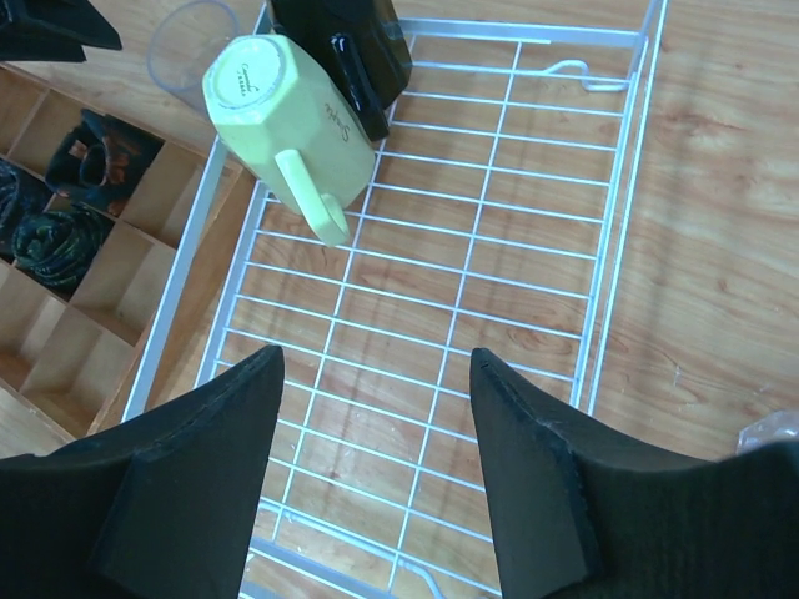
The distance from the fingertips to the black mug near x=353, y=38 is 24.2 centimetres.
The along-axis distance from the fingertips to the dish rack near x=490, y=221 works out to 21.0 centimetres.
To center on the dish rack near x=490, y=221, the arm must translate right.
The remaining forward travel before the fingers are even with the pale yellow-green mug near x=279, y=111 is 17.0 centimetres.
